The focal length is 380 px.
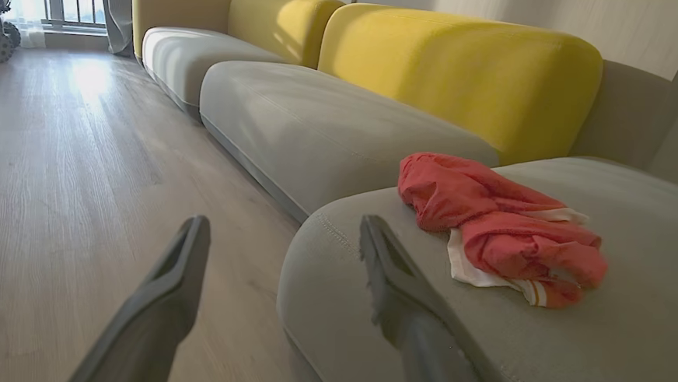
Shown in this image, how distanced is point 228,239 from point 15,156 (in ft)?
2.91

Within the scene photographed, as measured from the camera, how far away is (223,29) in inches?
103.83

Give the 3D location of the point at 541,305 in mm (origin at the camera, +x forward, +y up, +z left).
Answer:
(457, -129, -226)

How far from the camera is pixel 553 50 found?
1.11 m

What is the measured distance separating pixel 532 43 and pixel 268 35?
149.7 centimetres

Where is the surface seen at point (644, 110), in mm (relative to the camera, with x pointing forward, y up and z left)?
(1204, 239, -905)

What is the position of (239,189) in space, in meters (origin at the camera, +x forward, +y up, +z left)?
(1.310, 0.006, 0.350)

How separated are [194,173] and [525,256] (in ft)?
3.88

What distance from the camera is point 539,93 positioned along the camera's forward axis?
1.13 meters

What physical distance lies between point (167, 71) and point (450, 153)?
157.3cm

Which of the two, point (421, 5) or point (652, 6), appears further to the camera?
point (421, 5)

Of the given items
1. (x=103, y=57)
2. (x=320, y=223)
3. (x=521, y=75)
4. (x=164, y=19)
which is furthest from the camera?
(x=103, y=57)

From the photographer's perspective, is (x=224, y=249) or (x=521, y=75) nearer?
(x=224, y=249)

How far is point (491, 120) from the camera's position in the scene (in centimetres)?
120.3

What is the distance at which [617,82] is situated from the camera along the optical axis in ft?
4.07

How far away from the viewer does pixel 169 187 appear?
48.08 inches

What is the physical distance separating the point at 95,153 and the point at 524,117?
4.816 ft

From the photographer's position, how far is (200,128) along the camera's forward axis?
175.4 centimetres

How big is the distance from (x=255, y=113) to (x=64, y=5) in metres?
2.94

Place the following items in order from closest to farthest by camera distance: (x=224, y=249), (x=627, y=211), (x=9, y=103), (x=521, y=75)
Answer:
(x=627, y=211) → (x=224, y=249) → (x=521, y=75) → (x=9, y=103)

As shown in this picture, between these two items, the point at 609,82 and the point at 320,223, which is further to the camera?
the point at 609,82

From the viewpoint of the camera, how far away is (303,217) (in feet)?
3.64

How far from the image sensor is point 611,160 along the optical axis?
4.146ft
